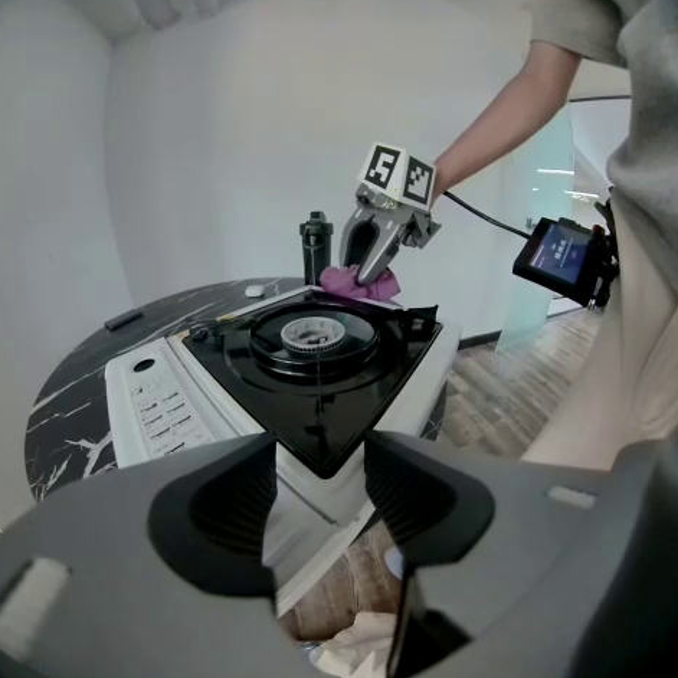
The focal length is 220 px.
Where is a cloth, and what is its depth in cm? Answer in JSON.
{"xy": [340, 281], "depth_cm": 32.4}
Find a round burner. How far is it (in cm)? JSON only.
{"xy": [311, 333], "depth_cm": 24.3}
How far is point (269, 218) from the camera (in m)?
0.926
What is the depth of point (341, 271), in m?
0.326
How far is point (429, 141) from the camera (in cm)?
87.4
